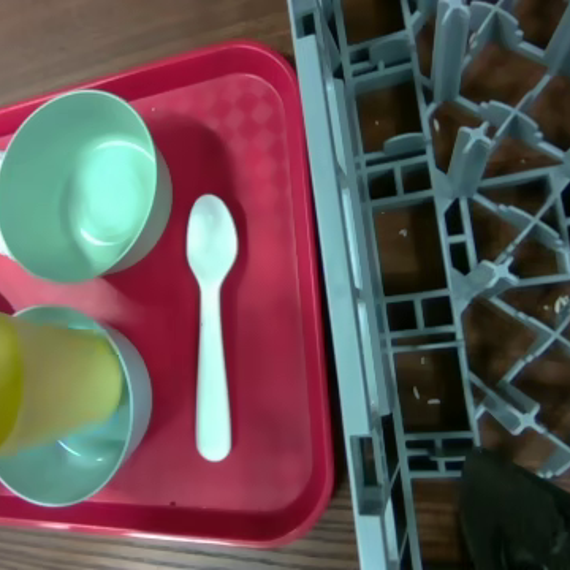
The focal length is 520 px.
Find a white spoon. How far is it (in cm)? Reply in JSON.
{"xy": [211, 222], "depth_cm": 31.6}
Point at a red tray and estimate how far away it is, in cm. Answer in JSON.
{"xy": [214, 100], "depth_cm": 33.6}
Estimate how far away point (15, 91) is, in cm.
40.6
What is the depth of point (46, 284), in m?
0.373
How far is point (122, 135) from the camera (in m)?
0.345
